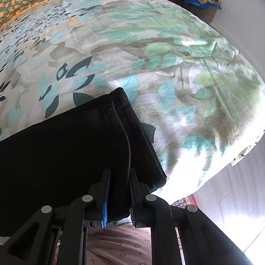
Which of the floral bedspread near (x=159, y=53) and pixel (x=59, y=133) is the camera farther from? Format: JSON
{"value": "floral bedspread near (x=159, y=53)"}
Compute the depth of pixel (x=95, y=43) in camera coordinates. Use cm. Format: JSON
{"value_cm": 22.0}
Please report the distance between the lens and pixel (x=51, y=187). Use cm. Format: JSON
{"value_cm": 12.3}
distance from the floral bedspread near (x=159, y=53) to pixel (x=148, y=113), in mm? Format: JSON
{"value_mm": 125}
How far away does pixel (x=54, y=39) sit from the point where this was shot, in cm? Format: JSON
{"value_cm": 23.8}
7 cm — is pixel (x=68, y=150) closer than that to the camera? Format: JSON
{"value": false}
